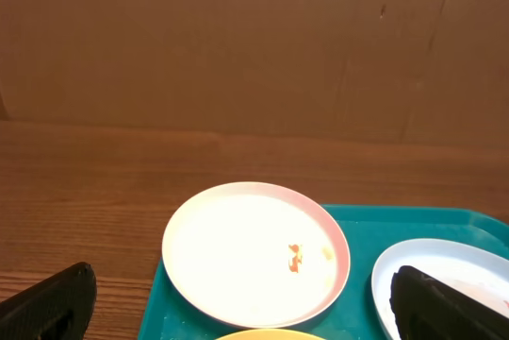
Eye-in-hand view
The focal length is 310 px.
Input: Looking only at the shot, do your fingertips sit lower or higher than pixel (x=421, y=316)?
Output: higher
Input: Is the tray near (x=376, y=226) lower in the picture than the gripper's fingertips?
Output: nope
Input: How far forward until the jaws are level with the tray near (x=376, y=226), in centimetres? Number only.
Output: 24.5
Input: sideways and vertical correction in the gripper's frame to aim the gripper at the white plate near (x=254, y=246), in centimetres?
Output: right by 1.1, down by 14.6
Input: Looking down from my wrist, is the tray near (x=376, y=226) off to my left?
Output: nope
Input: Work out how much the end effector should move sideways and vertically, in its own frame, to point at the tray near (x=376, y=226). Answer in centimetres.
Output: right by 16.7, down by 16.0
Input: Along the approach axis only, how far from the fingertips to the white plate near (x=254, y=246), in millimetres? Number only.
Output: 191
